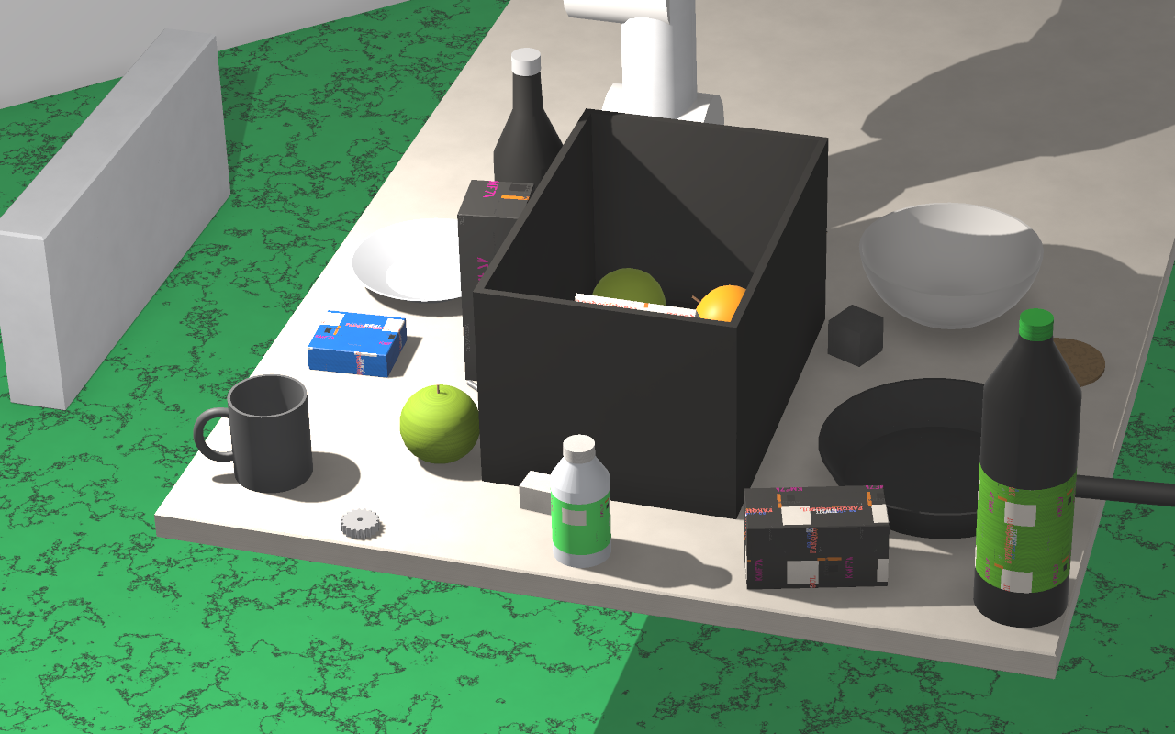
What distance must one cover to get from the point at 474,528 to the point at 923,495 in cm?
44.0

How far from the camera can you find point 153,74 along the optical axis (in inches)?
200.34

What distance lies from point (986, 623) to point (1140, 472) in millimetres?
1601

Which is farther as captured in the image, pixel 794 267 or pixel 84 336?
pixel 84 336

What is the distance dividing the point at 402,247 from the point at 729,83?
53.6 cm

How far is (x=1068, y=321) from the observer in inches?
139.37

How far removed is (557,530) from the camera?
317.9 cm

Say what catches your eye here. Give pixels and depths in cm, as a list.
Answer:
- mug [264,433]: 326.7 cm

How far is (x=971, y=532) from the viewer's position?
3207 mm

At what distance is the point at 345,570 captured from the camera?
4.499m

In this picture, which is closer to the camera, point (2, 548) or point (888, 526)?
point (888, 526)

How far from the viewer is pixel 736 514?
3.248 metres

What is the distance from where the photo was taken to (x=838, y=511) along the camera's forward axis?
313.5 cm

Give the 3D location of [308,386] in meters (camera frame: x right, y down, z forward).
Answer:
(-0.289, 0.020, 3.467)

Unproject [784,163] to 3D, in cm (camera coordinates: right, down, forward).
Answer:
(20.4, -21.0, 345.8)

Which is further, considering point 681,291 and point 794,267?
point 681,291

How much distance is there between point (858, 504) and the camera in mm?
3144

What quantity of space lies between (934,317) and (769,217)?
0.658 ft
